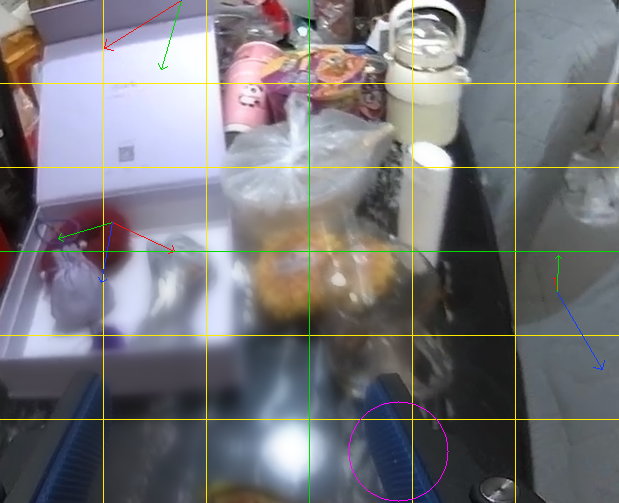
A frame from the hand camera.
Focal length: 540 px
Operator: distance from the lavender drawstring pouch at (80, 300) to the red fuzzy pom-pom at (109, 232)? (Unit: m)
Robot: 0.089
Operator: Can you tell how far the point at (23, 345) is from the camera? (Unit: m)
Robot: 0.469
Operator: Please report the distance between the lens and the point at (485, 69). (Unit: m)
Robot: 0.885
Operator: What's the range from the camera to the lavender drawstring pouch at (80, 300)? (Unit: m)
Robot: 0.477
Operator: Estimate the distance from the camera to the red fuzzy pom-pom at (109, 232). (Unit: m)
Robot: 0.535
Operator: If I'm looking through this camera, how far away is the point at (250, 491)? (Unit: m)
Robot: 0.335
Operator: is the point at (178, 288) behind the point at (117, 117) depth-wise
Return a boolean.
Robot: False
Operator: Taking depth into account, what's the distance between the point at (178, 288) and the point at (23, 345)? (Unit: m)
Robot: 0.172
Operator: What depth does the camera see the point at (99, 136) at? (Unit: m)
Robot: 0.570
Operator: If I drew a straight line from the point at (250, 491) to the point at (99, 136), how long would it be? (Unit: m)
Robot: 0.423
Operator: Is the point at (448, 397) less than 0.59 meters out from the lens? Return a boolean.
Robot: True
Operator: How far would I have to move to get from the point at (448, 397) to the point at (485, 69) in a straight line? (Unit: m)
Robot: 0.659
